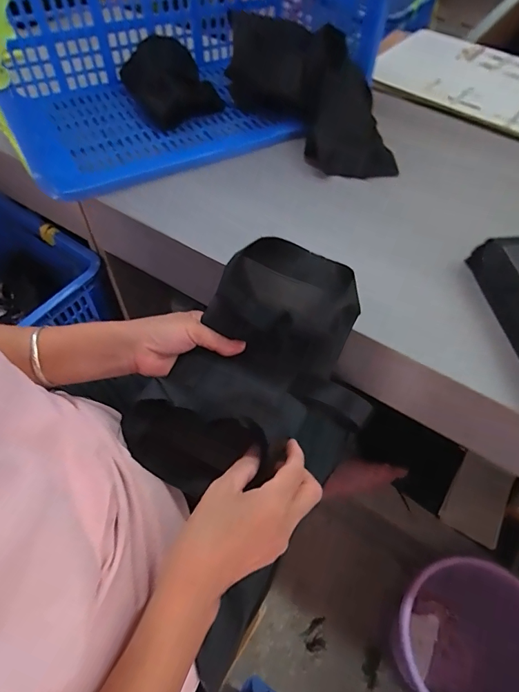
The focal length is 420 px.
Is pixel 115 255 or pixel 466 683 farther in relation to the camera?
pixel 466 683

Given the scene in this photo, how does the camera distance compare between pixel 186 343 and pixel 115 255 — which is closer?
pixel 186 343

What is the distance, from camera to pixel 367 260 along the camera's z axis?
2.084 ft

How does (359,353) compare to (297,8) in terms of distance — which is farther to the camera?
(297,8)

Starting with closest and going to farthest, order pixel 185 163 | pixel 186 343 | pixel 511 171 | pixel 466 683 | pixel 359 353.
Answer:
pixel 186 343 → pixel 359 353 → pixel 185 163 → pixel 511 171 → pixel 466 683

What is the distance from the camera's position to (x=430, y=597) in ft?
3.202

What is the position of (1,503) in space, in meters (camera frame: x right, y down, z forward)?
(-0.146, 0.089, 0.238)

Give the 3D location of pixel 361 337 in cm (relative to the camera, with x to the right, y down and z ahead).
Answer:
(12.8, -1.1, 52.7)

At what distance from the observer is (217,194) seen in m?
0.684

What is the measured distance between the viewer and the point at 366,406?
0.404 metres

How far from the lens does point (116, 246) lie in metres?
0.722

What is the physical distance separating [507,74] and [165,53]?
2.325 feet

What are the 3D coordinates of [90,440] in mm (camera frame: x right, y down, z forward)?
(-146, 82, 364)

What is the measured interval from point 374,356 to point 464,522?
1.881 ft

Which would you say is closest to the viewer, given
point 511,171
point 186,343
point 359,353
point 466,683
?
point 186,343

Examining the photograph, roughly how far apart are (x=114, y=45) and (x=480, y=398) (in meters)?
0.855

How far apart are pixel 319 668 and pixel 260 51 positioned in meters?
1.228

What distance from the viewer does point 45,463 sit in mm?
292

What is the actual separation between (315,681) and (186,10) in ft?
4.522

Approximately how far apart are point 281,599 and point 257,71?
1.092m

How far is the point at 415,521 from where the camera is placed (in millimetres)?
888

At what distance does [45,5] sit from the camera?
0.689m

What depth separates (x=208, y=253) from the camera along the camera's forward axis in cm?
60.0
